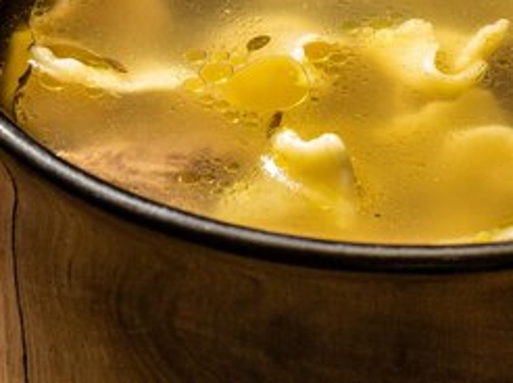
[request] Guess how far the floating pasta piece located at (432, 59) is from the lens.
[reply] Looks like 0.389 meters.
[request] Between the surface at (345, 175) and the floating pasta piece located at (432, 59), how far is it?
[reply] 0.027 meters
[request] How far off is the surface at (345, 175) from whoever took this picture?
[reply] Roughly 0.366 meters from the viewpoint.
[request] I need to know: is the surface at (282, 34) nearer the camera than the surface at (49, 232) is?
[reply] Nope.
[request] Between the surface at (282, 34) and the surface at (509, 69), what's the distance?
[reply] Just about 0.029 meters.
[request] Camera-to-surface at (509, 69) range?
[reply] Close to 0.389 meters.
